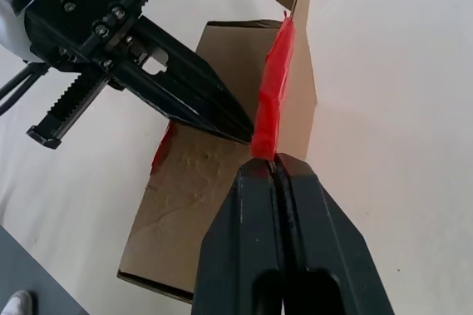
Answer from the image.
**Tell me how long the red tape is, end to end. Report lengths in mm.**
44 millimeters

